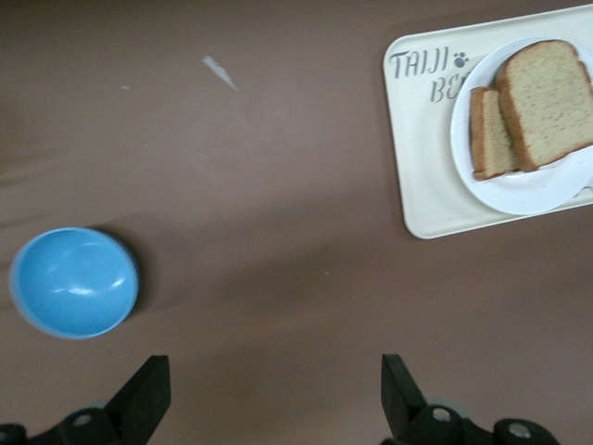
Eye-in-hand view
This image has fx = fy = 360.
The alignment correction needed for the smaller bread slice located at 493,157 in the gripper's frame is 25.8 cm right and 12.5 cm up.
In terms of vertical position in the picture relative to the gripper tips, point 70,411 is further down.
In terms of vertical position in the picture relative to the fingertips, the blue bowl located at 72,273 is further up.
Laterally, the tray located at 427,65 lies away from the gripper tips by 17.6 cm right.
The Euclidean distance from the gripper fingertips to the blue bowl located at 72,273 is 39.6 cm.
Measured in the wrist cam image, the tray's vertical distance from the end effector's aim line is 24.5 cm up.
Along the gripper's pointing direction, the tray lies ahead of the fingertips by 32.3 cm.
